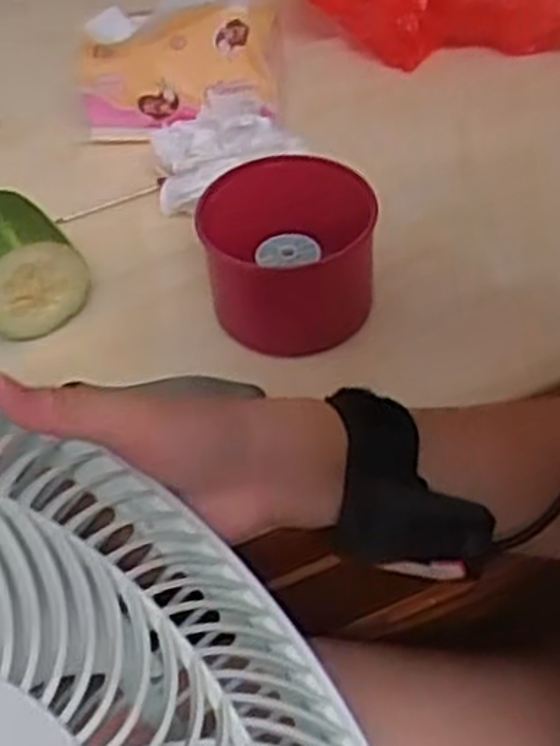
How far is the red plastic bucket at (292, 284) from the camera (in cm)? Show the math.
Edges: (286, 155), (286, 358)
Physical span ≈ 12.0 cm
Apparent span = 358 - 155 = 203 px
Focal length ≈ 940 px
Distance from the camera = focal length · physical span / apparent span = 940 · 12.0 / 203 = 55.6 cm
